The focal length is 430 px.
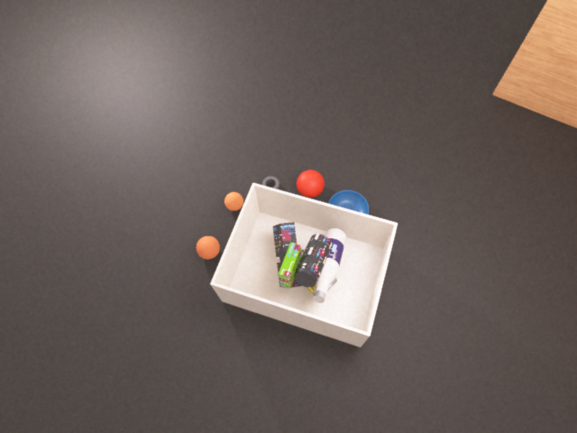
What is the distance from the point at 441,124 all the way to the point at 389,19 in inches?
20.70

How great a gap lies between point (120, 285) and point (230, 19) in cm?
111.1

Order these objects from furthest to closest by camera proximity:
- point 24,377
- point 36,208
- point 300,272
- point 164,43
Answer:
point 164,43 → point 36,208 → point 24,377 → point 300,272

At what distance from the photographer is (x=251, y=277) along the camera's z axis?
1224 millimetres

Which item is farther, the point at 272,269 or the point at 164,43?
the point at 164,43

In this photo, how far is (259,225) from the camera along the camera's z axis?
129.5 cm

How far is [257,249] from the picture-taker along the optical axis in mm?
1261

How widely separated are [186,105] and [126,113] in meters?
0.21

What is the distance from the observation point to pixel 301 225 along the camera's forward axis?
1.29 meters

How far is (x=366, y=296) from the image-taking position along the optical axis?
1191mm

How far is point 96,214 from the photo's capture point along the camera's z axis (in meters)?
1.33

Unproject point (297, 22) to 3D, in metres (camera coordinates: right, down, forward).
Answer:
(0.034, -0.762, 1.670)

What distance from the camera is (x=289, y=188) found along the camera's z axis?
135.1cm

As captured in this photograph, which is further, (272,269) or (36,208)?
(36,208)

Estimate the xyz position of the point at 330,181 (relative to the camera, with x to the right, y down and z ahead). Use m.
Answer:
(0.134, -0.111, 1.356)

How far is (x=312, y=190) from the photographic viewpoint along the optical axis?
1276 millimetres

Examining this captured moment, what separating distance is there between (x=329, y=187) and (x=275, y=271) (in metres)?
0.33
